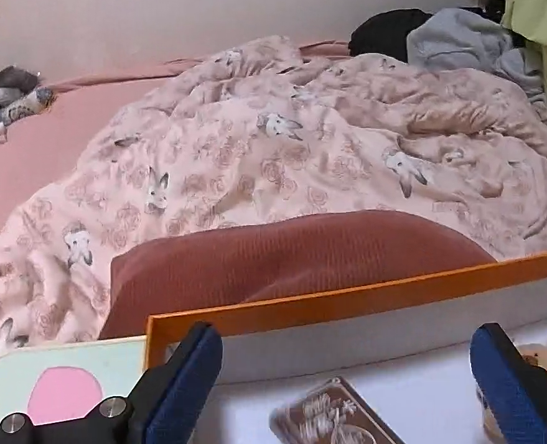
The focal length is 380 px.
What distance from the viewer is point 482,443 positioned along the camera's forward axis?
0.483 feet

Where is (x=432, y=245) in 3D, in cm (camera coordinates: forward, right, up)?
(26.7, 11.7, -1.8)

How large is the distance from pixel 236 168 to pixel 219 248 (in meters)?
0.249

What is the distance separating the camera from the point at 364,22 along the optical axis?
1156 mm

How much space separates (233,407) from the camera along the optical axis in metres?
0.182

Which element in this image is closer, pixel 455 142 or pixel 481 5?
pixel 455 142

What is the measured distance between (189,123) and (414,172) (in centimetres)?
34.9

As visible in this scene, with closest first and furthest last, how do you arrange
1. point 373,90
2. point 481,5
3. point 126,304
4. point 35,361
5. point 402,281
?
point 402,281 < point 35,361 < point 126,304 < point 373,90 < point 481,5

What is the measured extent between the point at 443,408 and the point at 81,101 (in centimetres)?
125.5

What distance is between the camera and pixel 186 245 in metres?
0.303

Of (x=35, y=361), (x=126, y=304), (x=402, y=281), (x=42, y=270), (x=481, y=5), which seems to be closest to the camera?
(x=402, y=281)

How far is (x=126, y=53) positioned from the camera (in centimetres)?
117.3

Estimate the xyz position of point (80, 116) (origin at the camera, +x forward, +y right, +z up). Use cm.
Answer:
(98.3, -57.1, 29.9)

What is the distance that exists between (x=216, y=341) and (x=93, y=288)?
0.420 meters

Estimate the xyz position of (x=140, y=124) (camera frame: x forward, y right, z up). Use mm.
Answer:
(733, -276, 195)

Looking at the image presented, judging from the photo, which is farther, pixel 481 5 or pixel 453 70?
pixel 481 5

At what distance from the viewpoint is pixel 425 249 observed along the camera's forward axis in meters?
0.264

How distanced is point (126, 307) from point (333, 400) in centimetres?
16.6

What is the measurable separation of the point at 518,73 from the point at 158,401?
1120 millimetres

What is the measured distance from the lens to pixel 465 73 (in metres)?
0.917

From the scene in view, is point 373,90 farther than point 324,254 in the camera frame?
Yes

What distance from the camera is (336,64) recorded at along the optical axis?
39.75 inches

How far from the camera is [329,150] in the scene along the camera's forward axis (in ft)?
1.819
